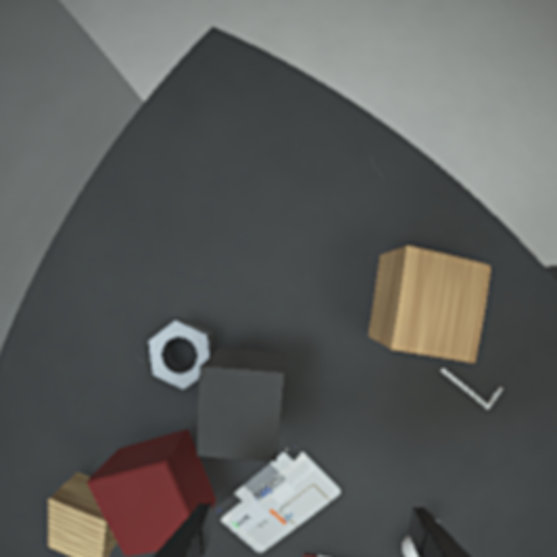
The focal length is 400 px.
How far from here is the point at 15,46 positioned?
1.184 feet

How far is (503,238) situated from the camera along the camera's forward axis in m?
0.269

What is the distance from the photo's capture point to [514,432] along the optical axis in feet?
0.866

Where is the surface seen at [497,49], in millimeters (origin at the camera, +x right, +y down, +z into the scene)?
(770, -915, 1210)

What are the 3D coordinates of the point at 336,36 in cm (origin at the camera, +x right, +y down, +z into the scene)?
(18.5, -84.0, 121.7)

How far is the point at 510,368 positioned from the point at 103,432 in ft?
1.031

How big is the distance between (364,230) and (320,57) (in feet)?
3.883

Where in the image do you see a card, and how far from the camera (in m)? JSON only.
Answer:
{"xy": [278, 499], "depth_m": 0.265}

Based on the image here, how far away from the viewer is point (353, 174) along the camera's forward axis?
272mm

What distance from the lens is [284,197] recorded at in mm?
272

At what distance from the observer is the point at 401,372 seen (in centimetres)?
26.7

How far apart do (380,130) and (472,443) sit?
0.789ft

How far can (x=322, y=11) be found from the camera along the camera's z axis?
122.1 centimetres

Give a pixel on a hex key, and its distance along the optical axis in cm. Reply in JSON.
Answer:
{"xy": [470, 391], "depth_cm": 26.3}

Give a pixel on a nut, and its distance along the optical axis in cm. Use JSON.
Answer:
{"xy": [165, 359], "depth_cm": 25.7}

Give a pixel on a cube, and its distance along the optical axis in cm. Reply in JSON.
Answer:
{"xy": [151, 491], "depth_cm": 20.8}

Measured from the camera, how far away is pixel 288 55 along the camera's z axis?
3.990 feet

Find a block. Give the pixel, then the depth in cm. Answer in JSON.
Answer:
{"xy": [240, 405], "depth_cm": 20.0}

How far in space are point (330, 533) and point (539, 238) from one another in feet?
4.256
